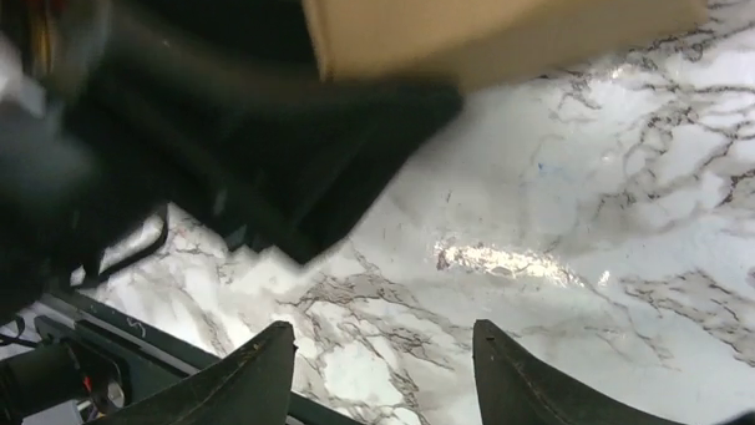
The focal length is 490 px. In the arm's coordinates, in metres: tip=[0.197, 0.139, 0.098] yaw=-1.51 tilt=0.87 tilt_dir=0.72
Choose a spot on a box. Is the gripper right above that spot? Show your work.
Box: at (477, 25)
Going straight down, the gripper lands at: (501, 274)
Error right in the image ≈ 0.017 m (measured in the arm's xy plane; from this camera angle, the point appears left of the landing spot)
Error up in the image ≈ 0.088 m
Image right, in the arm's axes = (cos(yaw), sin(yaw)) = (cos(-1.51), sin(-1.51)) = (0.061, -0.998)
Image up, in the arm's axes = (-sin(yaw), cos(yaw)) = (0.998, 0.061)
Move = error right × image right + error up × image up = 0.017 × (0.061, -0.998) + 0.088 × (0.998, 0.061) = (0.089, -0.012) m
Target = tip + move = (0.197, 0.139) + (0.089, -0.012) = (0.286, 0.127) m
Length of the move = √(0.089² + (-0.012)²) = 0.090 m
Lined up (within 0.02 m)? 0.090 ≥ 0.02, so no
